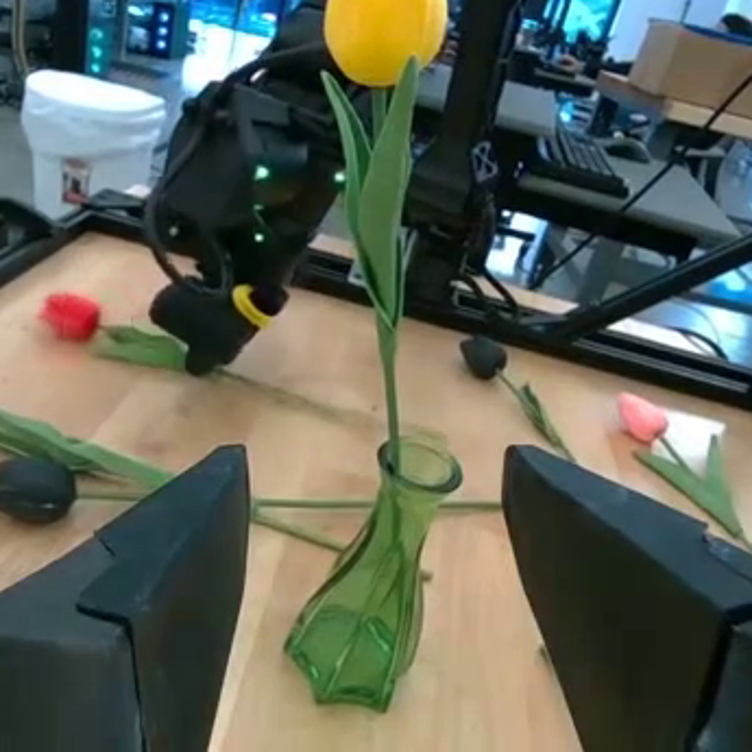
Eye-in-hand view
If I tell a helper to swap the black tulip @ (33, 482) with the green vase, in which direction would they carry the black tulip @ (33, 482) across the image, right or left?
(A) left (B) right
B

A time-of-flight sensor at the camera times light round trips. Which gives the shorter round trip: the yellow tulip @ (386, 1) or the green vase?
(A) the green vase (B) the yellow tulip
B

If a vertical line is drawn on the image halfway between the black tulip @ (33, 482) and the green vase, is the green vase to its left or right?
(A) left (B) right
B

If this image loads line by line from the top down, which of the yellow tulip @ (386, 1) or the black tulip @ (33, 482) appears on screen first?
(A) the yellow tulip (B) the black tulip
A

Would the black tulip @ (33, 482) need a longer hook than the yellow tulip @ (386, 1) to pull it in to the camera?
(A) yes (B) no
A

